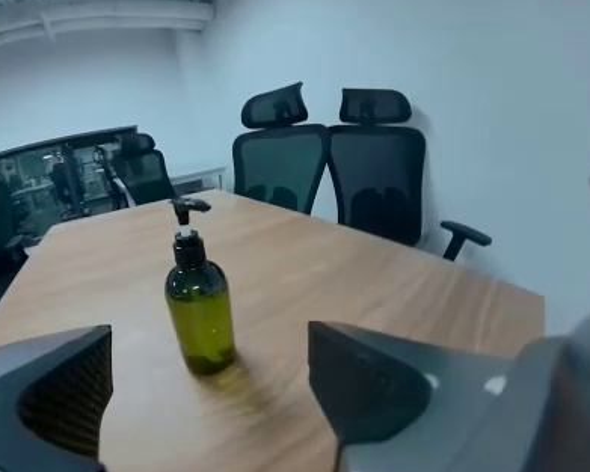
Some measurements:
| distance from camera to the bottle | 15.3 centimeters. |
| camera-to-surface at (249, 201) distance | 79.0 centimeters. |
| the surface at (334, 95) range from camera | 120.4 centimeters. |
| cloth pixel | Not found. |
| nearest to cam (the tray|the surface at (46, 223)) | Tray not visible. |
